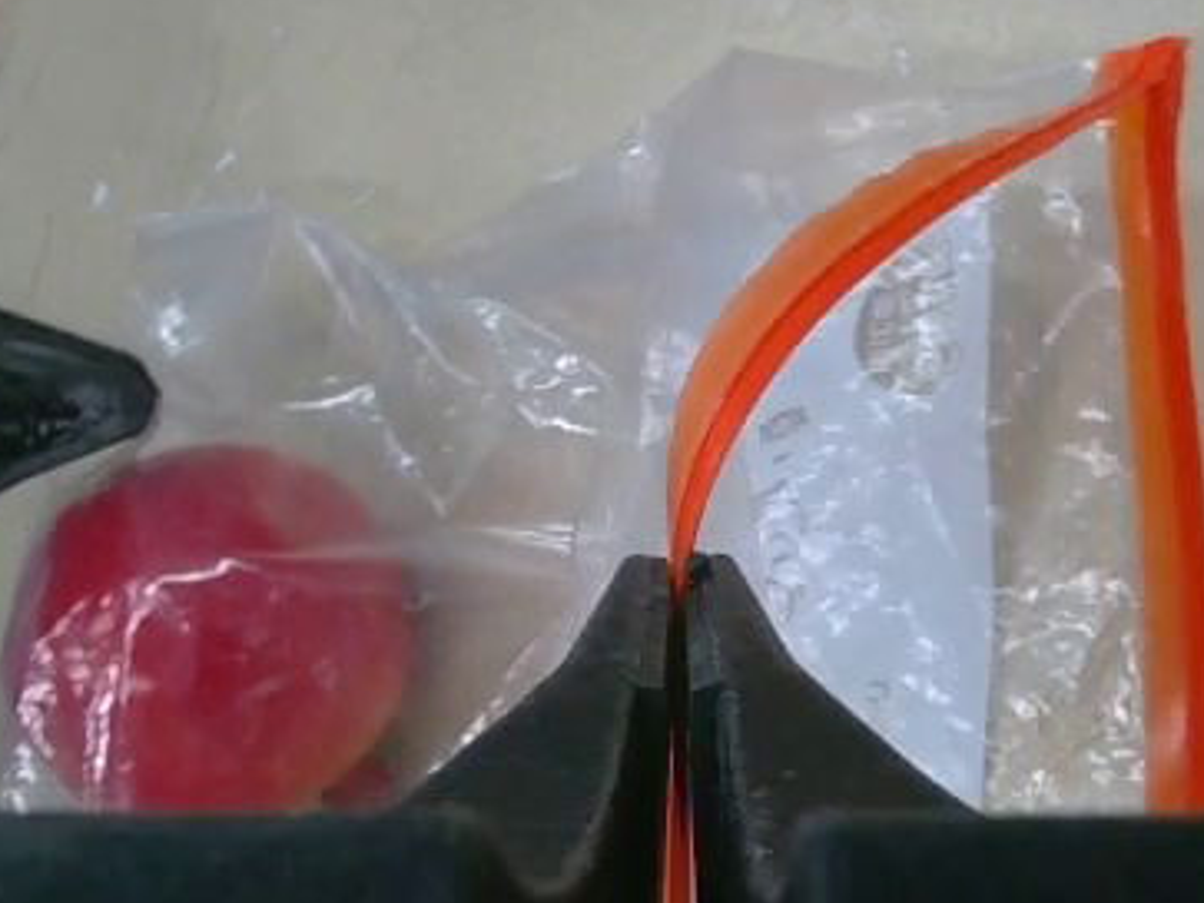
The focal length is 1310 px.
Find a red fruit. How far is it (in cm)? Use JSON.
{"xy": [213, 639], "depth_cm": 24.3}
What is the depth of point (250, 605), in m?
0.25
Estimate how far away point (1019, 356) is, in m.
0.23
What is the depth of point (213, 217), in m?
0.35
